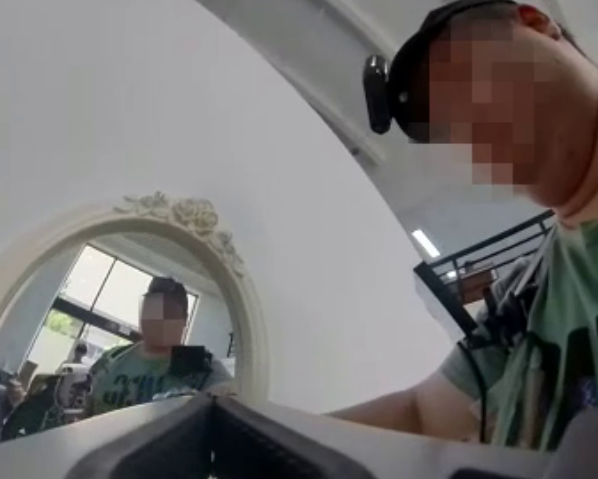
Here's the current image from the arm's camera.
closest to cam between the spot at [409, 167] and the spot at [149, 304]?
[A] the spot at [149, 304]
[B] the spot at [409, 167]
[A]
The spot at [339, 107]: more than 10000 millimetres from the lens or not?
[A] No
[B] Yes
[A]
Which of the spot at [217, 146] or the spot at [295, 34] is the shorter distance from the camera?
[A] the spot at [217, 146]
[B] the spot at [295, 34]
[A]
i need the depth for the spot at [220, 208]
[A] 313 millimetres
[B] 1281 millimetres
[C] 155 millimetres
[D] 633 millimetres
[D]
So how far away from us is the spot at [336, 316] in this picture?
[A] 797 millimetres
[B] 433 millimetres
[A]
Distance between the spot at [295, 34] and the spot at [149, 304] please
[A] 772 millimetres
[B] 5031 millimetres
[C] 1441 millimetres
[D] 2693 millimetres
[B]
